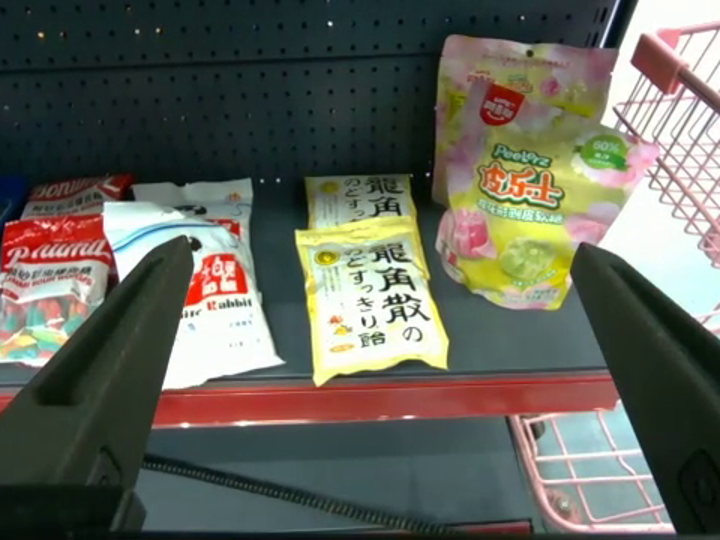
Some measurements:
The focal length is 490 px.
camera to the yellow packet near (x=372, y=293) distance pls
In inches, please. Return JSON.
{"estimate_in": 18.4}
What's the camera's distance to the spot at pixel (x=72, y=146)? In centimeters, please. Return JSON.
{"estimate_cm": 55.2}
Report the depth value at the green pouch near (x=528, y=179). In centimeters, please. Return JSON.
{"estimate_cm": 41.7}
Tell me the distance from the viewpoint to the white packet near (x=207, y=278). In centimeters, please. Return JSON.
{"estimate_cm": 43.6}
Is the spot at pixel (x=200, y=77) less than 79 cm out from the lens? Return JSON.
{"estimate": true}
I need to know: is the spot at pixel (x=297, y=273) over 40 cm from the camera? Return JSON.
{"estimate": true}
